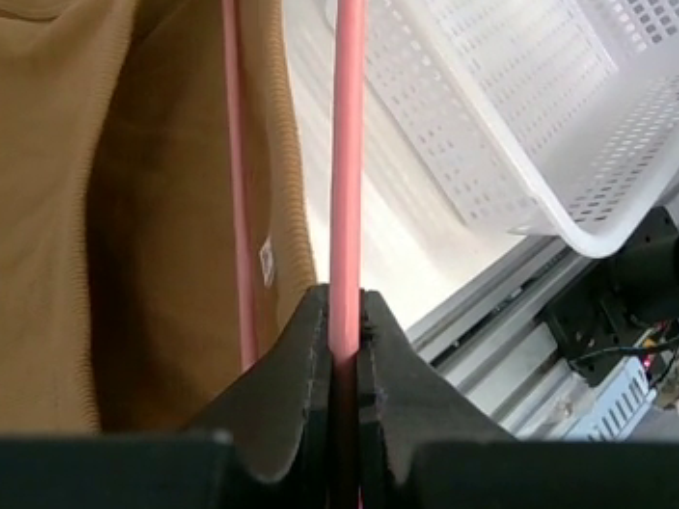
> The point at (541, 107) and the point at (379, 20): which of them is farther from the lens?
point at (541, 107)
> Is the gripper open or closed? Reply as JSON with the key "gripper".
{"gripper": "closed"}
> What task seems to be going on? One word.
Hanging
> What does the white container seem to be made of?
White plastic
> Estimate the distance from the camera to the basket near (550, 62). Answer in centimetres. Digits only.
62.4
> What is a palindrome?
A palindrome is a word or phrase that reads the same forwards and backwards, such as "level".
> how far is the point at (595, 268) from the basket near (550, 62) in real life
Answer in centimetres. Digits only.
18.2
